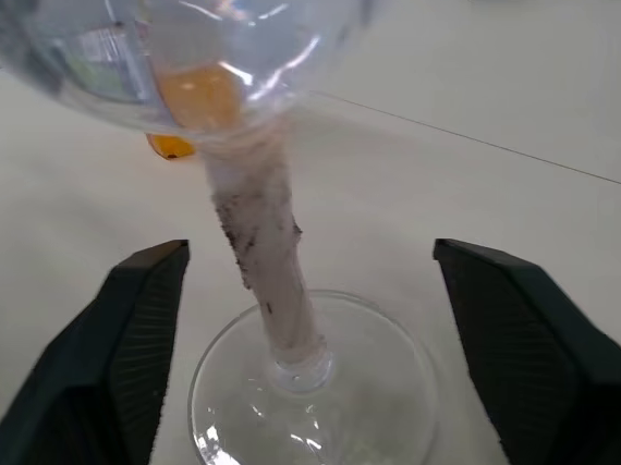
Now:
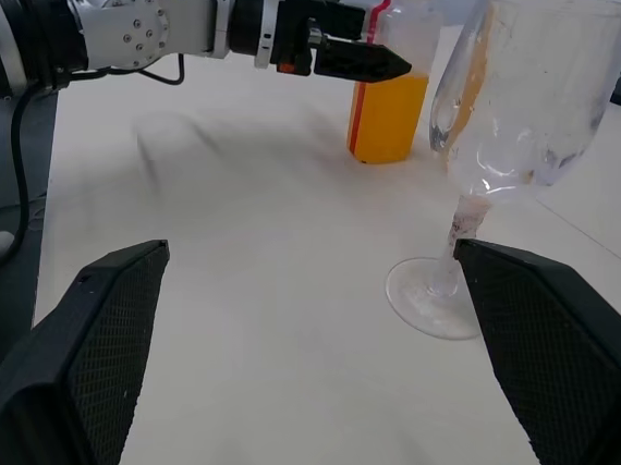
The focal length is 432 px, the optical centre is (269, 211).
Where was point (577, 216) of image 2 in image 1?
[515, 139]
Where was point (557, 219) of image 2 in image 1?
[487, 154]
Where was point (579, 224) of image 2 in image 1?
[522, 152]
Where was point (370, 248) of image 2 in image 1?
hidden
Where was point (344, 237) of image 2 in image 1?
hidden
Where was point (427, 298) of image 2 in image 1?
[292, 409]
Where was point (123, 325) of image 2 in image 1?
on the gripper
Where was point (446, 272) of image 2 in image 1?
[310, 339]
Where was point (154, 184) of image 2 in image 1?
out of view
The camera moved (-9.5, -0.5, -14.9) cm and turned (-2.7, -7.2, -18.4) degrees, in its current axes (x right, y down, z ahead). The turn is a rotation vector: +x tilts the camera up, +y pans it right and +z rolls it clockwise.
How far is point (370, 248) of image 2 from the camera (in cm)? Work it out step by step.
Match in image 1: hidden, so can't triangulate
Depth by eye: about 30.4 cm
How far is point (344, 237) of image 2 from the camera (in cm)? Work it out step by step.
Match in image 1: hidden, so can't triangulate
Depth by eye: about 31.2 cm
